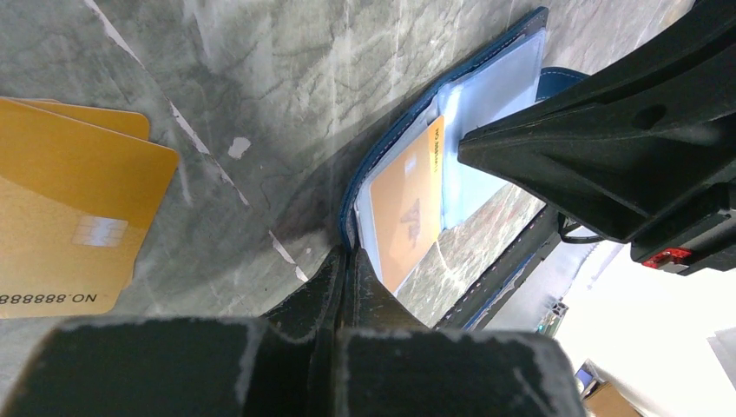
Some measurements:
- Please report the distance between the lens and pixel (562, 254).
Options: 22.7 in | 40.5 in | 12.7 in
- 22.7 in
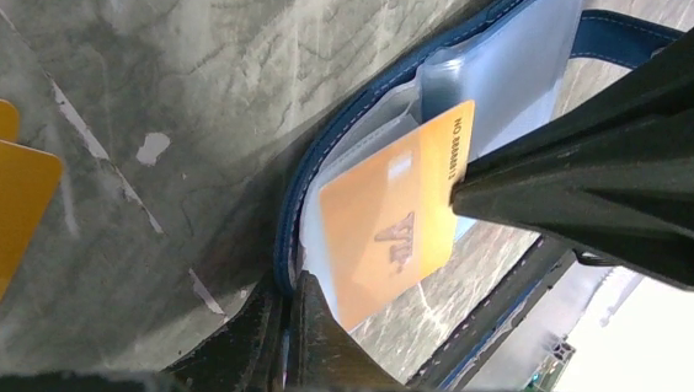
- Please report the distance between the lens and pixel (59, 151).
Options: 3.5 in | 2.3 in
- 3.5 in
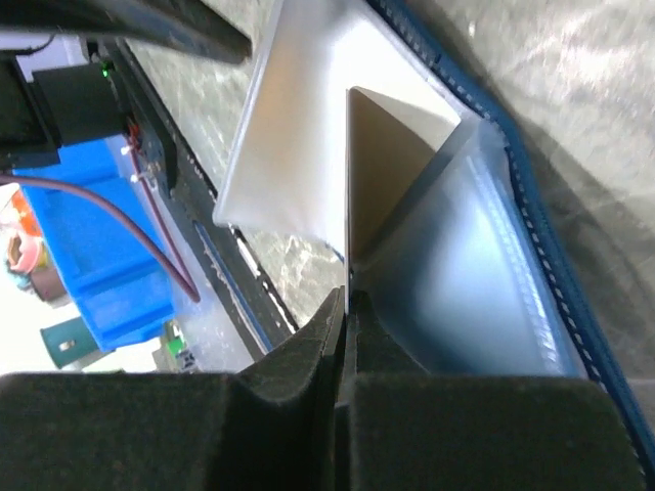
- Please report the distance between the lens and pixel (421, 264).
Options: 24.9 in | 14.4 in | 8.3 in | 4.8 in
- 4.8 in
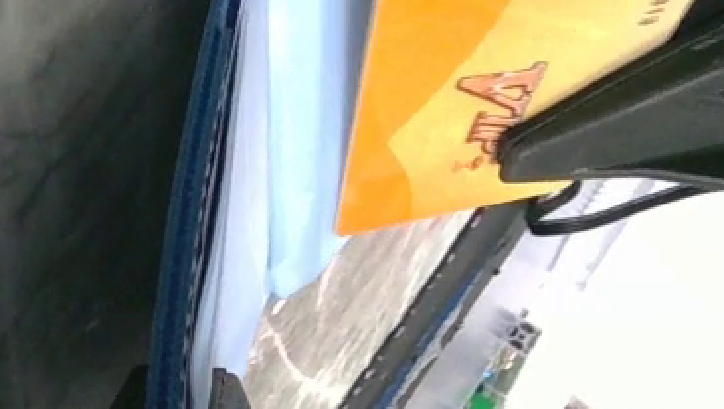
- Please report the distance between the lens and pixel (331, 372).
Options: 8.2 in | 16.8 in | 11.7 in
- 11.7 in
